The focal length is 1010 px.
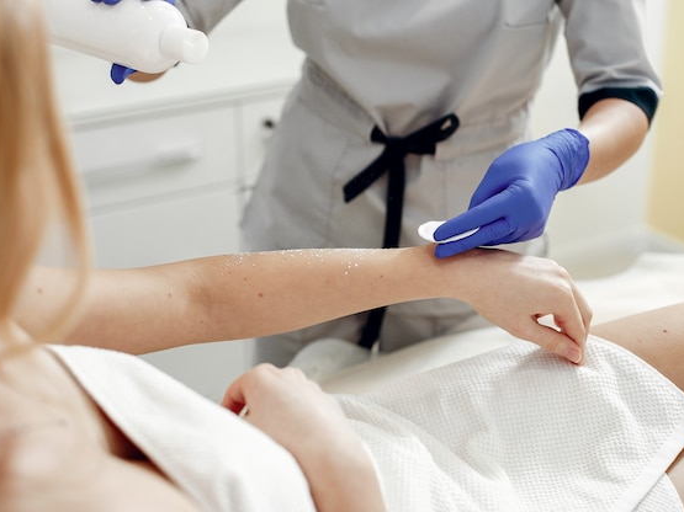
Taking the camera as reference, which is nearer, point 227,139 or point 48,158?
point 48,158

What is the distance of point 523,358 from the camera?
1258 mm

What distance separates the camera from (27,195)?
27.9 inches

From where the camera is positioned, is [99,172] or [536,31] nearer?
[536,31]

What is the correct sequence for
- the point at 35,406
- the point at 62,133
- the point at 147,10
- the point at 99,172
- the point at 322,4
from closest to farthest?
the point at 62,133, the point at 35,406, the point at 147,10, the point at 322,4, the point at 99,172

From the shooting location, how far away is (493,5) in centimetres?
144

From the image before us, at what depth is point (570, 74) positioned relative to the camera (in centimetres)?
292

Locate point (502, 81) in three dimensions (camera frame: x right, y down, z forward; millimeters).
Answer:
(240, -261, 1501)

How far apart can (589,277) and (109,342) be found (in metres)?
2.26

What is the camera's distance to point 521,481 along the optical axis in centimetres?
116

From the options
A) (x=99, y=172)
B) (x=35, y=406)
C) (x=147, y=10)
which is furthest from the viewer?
(x=99, y=172)

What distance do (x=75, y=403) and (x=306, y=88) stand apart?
2.69ft

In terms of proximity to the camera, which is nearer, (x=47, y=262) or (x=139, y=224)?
(x=47, y=262)

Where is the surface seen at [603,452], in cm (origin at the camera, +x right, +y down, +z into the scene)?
(31, 23, 118)

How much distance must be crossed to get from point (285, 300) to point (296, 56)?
140cm

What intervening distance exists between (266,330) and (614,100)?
63 cm

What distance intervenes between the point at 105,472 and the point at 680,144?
8.62 ft

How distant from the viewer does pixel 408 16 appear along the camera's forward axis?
4.74 ft

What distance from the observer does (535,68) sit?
1536 millimetres

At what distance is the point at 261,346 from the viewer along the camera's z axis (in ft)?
5.61

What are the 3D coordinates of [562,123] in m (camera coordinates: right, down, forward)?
(0.65, -0.39, 2.96)

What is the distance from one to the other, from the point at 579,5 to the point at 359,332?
2.03 feet

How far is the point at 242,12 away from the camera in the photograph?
8.56 ft
